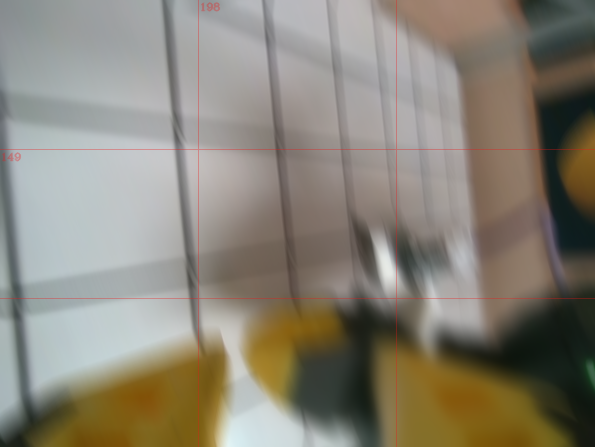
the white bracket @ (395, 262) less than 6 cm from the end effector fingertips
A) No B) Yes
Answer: A) No
